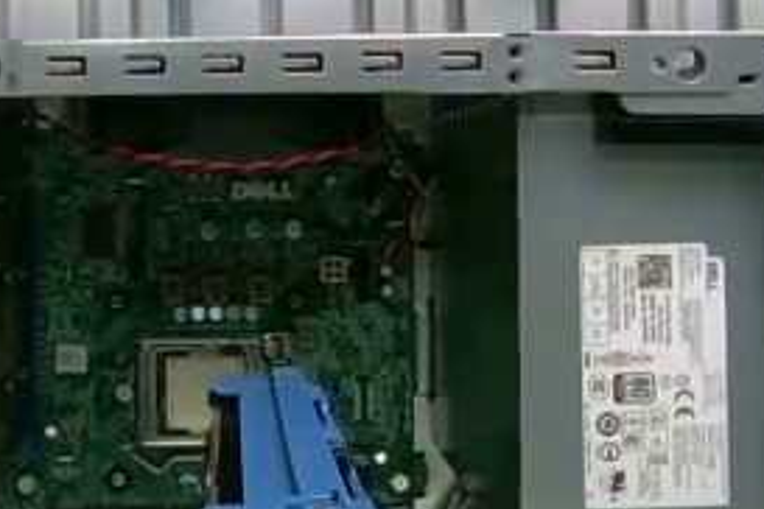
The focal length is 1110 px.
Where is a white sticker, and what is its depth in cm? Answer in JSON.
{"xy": [656, 367], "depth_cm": 32.2}
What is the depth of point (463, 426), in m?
0.413
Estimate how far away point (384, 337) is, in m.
0.463
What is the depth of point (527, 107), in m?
0.322
